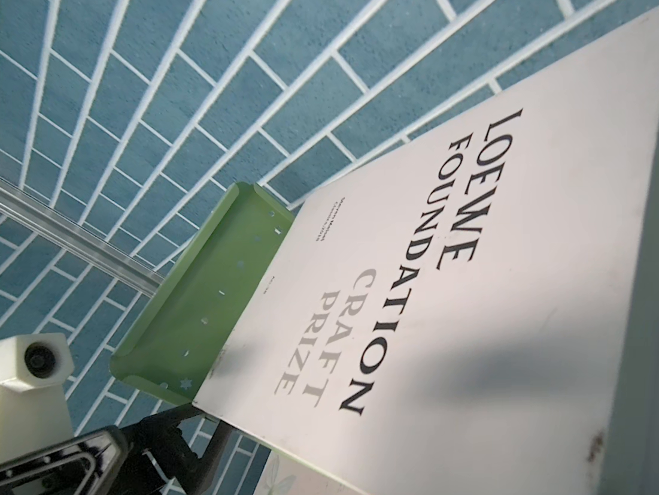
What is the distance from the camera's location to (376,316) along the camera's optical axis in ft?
0.569

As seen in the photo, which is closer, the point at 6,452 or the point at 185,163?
the point at 6,452

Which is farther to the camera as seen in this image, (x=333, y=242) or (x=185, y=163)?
(x=185, y=163)

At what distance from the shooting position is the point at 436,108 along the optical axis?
1.086 ft

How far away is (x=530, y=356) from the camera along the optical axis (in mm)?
95

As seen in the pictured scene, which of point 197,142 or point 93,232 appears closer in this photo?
point 197,142

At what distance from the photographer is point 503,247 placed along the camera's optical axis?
13.0 centimetres

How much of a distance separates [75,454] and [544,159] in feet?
0.755

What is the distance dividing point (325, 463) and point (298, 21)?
0.977 feet

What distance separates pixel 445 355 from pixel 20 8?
0.495 m

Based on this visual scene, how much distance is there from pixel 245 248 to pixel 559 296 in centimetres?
34.5

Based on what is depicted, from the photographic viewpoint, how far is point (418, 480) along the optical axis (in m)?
0.103

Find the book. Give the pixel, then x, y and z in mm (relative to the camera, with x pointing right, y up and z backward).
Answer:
[493, 322], at (50, -21, -115)

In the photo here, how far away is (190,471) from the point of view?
0.964 ft

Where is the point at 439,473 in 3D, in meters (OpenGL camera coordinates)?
(0.028, -0.056, -0.098)

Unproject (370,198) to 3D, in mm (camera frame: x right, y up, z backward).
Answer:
(26, 26, -242)

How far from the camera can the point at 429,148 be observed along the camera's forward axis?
216 millimetres

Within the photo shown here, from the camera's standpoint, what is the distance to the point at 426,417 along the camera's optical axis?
4.56 inches
